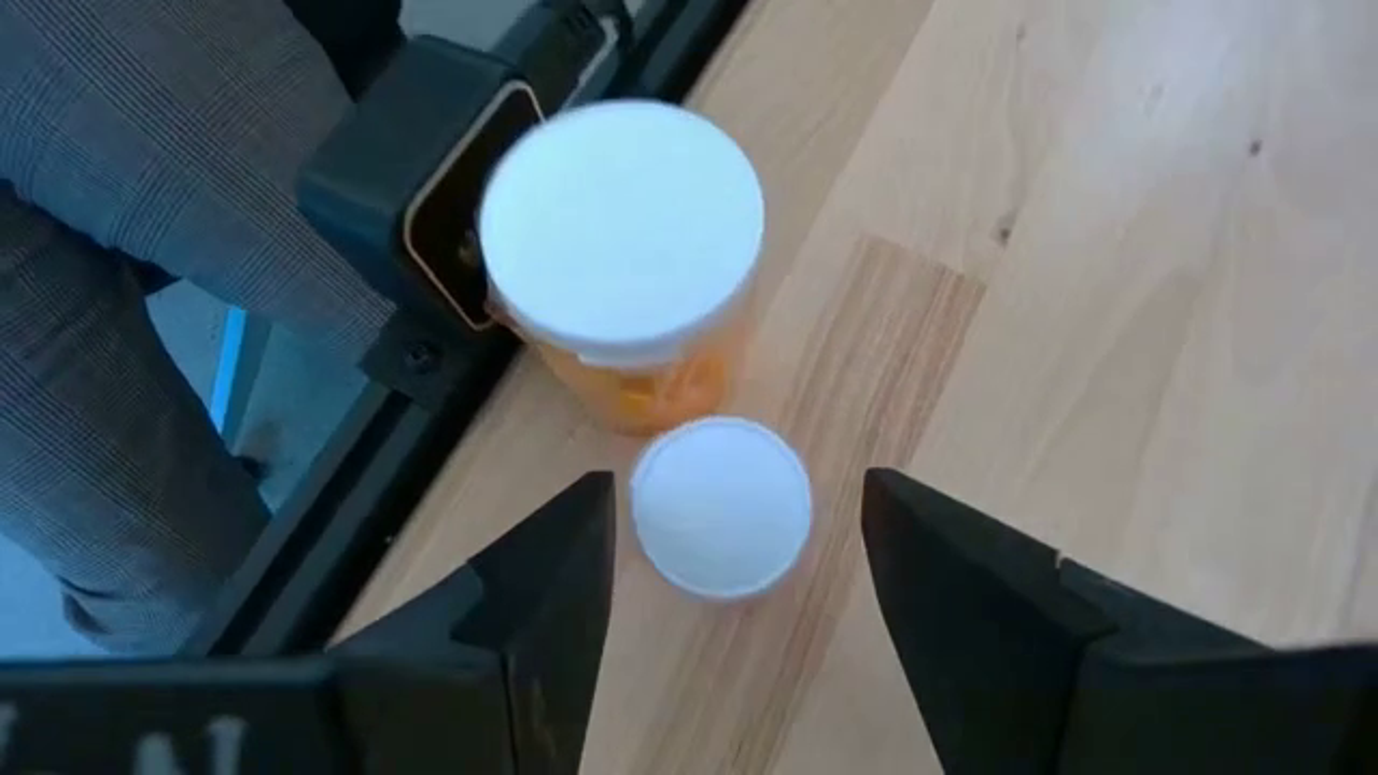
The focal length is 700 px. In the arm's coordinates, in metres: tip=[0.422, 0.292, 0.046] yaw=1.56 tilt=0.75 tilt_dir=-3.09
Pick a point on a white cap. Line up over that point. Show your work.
White cap: pixel (722, 506)
Where the gripper would land: (754, 499)
Offset right in the image ≈ -0.005 m
Offset up in the image ≈ -0.004 m
Image right, in the arm's axes = (cos(yaw), sin(yaw)) = (cos(1.56), sin(1.56)) = (0.011, 1.000)
Image up, in the arm's axes = (-sin(yaw), cos(yaw)) = (-1.000, 0.011)
Move = offset right × image right + offset up × image up = -0.005 × (0.011, 1.000) + (-0.004) × (-1.000, 0.011) = (0.004, -0.005) m
Goal = tip + move = (0.422, 0.292) + (0.004, -0.005) = (0.426, 0.287) m
Distance to move = √(0.004² + (-0.005)²) = 0.006 m
Already lined up (within 0.02 m)? 0.006 < 0.02, so yes
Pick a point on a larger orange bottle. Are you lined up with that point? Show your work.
Larger orange bottle: pixel (629, 237)
Where the gripper would land: (754, 499)
Offset right in the image ≈ -0.018 m
Offset up in the image ≈ 0.038 m
Image right, in the arm's axes = (cos(yaw), sin(yaw)) = (cos(1.56), sin(1.56)) = (0.011, 1.000)
Image up, in the arm's axes = (-sin(yaw), cos(yaw)) = (-1.000, 0.011)
Move = offset right × image right + offset up × image up = -0.018 × (0.011, 1.000) + 0.038 × (-1.000, 0.011) = (-0.038, -0.018) m
Goal = tip + move = (0.422, 0.292) + (-0.038, -0.018) = (0.384, 0.274) m
Distance to move = √((-0.038)² + (-0.018)²) = 0.042 m
Lined up (within 0.02 m)? 0.042 ≥ 0.02, so no
